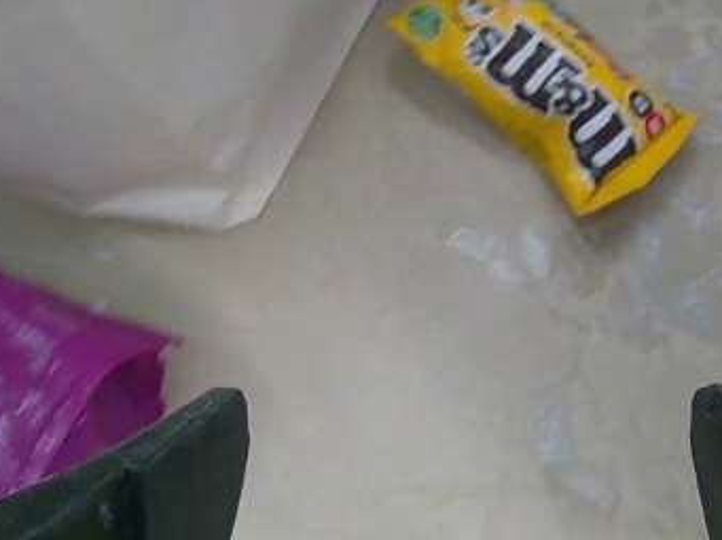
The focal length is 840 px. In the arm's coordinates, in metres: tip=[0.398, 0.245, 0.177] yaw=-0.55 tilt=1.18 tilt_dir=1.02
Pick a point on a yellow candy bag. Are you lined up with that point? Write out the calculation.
Yellow candy bag: at (494, 32)
Going straight down, the gripper lands at: (480, 483)
Gap right in the picture ≈ 0.007 m
Gap up in the picture ≈ 0.168 m
Picture right, in the arm's axes = (cos(yaw), sin(yaw)) = (cos(-0.55), sin(-0.55)) = (0.853, -0.523)
Picture up, in the arm's axes = (-sin(yaw), cos(yaw)) = (0.523, 0.853)
Move = gap right * picture right + gap up * picture up = 0.007 * (0.853, -0.523) + 0.168 * (0.523, 0.853) = (0.094, 0.140) m
New position = tip + move = (0.398, 0.245) + (0.094, 0.140) = (0.492, 0.385) m
Distance to move = sqrt(0.094^2 + 0.140^2) = 0.169 m
Lined up (within 0.02 m)? 0.169 >= 0.02, so no
